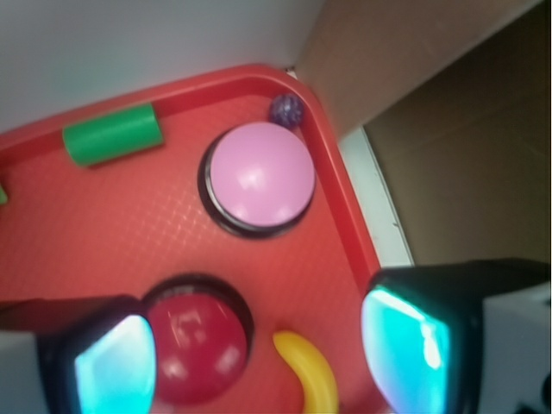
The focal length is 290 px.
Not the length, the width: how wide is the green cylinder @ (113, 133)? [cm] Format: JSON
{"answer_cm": 2.8}
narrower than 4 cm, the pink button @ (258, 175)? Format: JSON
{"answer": false}
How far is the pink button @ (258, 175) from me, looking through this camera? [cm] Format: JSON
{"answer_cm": 18.4}
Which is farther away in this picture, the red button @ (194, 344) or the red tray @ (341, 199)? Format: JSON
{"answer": "red tray"}
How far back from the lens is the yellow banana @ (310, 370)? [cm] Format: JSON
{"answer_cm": 18.8}
